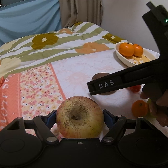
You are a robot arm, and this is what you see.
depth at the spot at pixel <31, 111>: 7in
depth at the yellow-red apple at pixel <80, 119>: 5in
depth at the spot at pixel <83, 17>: 43in
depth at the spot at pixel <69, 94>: 9in
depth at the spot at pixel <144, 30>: 31in
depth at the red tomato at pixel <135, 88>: 9in
